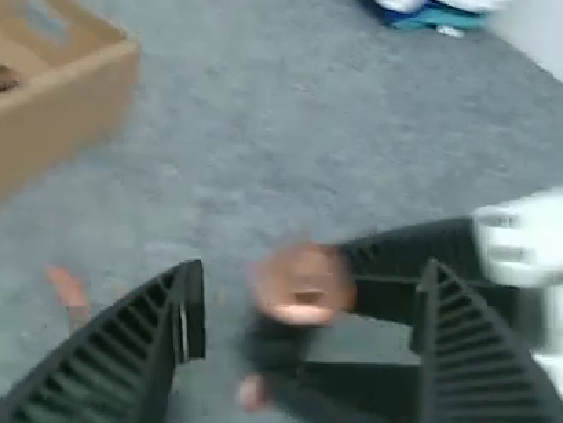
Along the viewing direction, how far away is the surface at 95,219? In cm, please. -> 36.5 centimetres
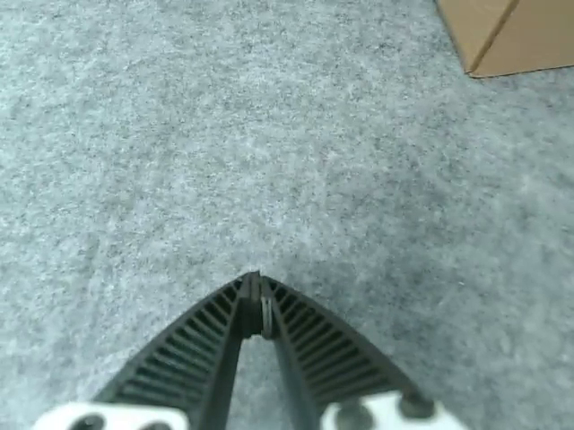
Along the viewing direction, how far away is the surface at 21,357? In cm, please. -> 15.1 centimetres
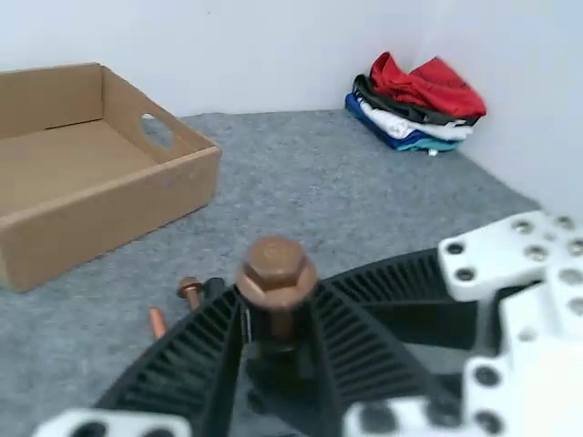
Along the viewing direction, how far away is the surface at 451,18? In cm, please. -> 69.1 centimetres
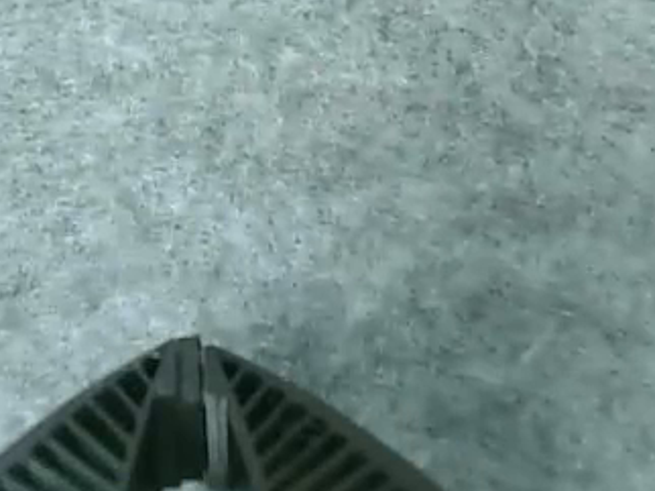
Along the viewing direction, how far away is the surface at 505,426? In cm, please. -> 17.5 centimetres
